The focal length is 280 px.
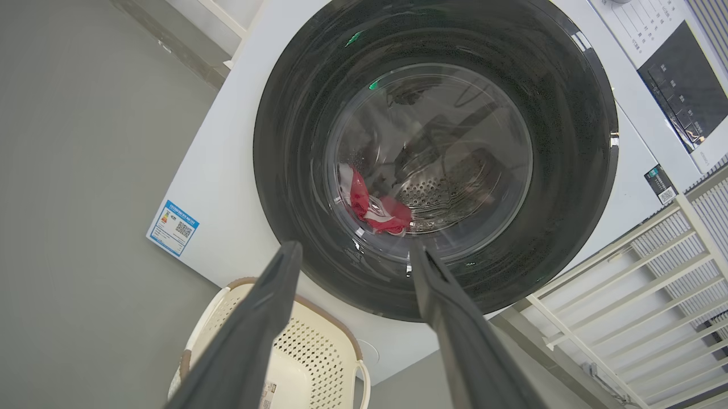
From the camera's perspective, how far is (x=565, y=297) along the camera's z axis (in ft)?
3.661

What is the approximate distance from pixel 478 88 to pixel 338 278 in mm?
318

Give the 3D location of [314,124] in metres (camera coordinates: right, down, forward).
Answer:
(-0.057, -0.090, 0.341)

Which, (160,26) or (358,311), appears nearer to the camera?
(358,311)

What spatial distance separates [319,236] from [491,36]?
318 mm

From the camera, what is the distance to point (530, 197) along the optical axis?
35.4 centimetres

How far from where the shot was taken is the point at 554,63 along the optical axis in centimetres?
27.7

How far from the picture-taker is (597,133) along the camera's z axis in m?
0.296

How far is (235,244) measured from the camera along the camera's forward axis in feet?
1.485

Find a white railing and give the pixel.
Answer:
(642, 284)

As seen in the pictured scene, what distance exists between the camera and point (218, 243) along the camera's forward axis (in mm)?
456

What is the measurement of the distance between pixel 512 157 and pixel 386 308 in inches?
10.93

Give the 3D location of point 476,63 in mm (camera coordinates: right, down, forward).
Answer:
(129, -151, 310)

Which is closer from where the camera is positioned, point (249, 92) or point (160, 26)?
point (249, 92)

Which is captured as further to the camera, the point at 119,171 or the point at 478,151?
the point at 119,171

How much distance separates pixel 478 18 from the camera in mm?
270

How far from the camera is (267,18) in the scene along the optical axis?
0.294 meters

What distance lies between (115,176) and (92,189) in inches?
2.04
